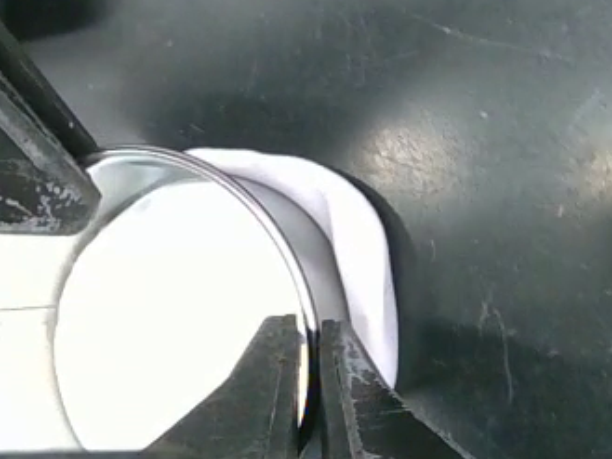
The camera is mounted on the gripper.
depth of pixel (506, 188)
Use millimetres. Around 161 millimetres
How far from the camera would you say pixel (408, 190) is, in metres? Around 0.169 metres
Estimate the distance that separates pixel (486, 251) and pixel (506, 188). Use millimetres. Around 13 millimetres
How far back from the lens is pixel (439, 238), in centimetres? Around 16.7 centimetres
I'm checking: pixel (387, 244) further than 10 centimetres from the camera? Yes
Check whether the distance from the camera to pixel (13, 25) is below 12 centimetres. No
